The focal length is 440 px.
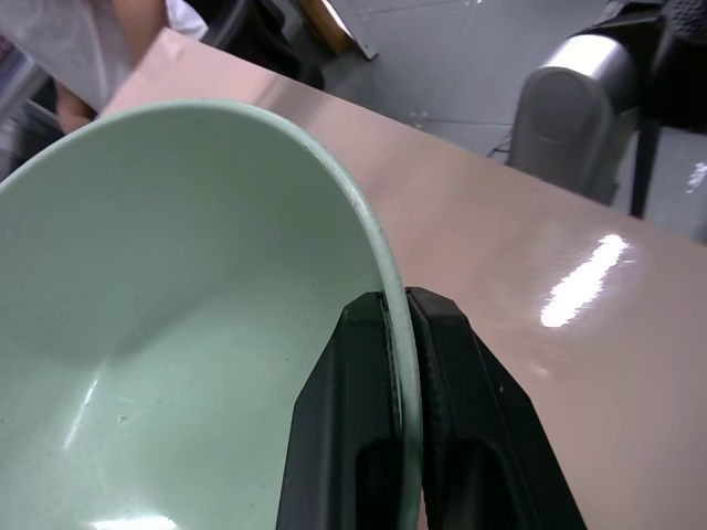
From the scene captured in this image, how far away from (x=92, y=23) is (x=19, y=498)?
3.382ft

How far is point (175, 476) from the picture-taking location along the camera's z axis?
131mm

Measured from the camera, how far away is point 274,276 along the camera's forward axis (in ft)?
0.398

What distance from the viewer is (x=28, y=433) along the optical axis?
140 mm

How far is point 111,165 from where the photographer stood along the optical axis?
122 millimetres

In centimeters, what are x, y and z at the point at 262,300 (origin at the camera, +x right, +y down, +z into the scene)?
(-2.6, 1.0, 12.6)

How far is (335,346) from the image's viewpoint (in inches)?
2.68

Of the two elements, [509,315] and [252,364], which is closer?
[252,364]

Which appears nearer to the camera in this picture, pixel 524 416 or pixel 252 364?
pixel 524 416

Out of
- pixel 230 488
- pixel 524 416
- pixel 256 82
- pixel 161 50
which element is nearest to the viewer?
pixel 524 416

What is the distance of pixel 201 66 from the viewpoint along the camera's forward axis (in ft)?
1.493

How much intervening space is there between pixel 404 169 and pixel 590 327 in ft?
0.408

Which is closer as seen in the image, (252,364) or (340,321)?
(340,321)

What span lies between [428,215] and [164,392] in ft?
0.469

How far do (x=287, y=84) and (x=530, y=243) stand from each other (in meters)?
0.250

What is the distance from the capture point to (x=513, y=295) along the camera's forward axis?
0.183 m

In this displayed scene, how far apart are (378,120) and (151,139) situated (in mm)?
177

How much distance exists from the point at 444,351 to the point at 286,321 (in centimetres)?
6.4

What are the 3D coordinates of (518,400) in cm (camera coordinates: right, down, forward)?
(2.4, 1.9, 6.3)

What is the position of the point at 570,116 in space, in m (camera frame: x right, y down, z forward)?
(0.164, -0.114, 0.328)

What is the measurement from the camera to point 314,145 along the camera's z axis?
0.277ft

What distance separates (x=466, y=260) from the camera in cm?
19.9

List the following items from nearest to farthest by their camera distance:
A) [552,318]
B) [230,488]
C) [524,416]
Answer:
[524,416] < [230,488] < [552,318]
